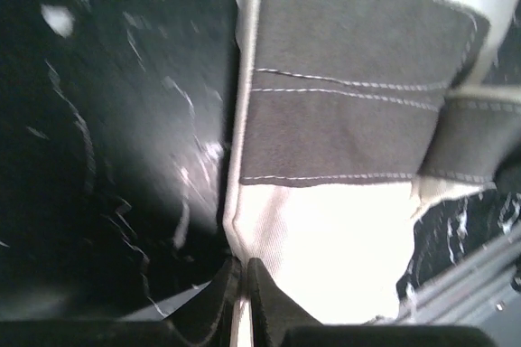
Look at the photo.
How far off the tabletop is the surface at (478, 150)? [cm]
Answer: 1.9cm
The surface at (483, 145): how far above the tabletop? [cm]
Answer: 2.0cm
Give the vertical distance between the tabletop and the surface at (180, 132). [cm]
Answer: 0.0cm
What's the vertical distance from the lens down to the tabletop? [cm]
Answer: 11.4cm
